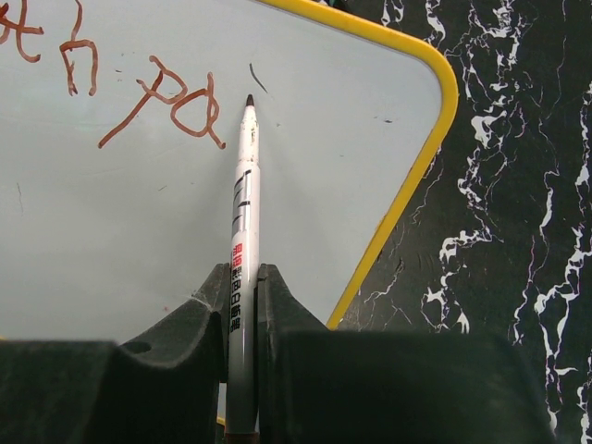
Operator: which is nearer, pixel column 265, row 60 or pixel column 584, row 265
Robot: That would be pixel column 265, row 60.
Operator: What distance is pixel column 538, row 51 from the camera at?
Robot: Roughly 50.6 centimeters from the viewpoint.
Operator: At what distance from the camera does pixel column 6, row 92 appear?
Robot: It's 18.1 centimeters away.
Operator: Give the depth of pixel column 59, row 425 relative to the camera.
Robot: Approximately 2.8 centimeters.
Operator: Guess how far pixel column 99, row 126 is from the lens.
Robot: The camera is 18.4 centimeters from pixel column 99, row 126.
Operator: Depth of pixel column 120, row 55 from the viewer?
Robot: 16.7 centimeters.
Operator: How much distance lies between pixel column 265, row 60 and pixel column 99, row 126, point to point?
Robot: About 8.6 centimeters.
